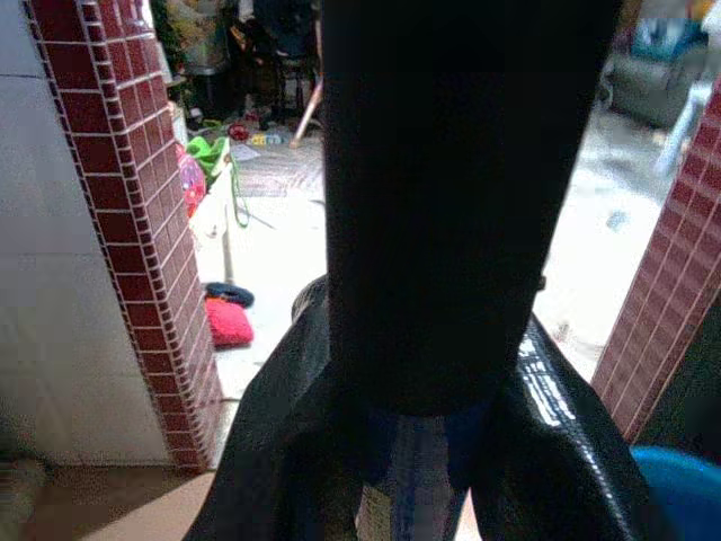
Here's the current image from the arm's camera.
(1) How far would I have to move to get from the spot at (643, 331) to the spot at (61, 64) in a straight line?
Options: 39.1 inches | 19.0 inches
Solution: 39.1 inches
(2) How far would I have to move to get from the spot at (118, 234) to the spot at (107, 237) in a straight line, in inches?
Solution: 0.6 inches
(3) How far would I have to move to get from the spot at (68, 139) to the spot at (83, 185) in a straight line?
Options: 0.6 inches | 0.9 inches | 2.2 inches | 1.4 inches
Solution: 2.2 inches
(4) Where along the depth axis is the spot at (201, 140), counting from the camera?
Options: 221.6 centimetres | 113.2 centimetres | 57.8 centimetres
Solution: 113.2 centimetres
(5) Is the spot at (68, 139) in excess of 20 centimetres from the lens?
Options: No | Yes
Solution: Yes
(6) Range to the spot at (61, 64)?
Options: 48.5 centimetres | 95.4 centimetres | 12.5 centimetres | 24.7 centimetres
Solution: 48.5 centimetres
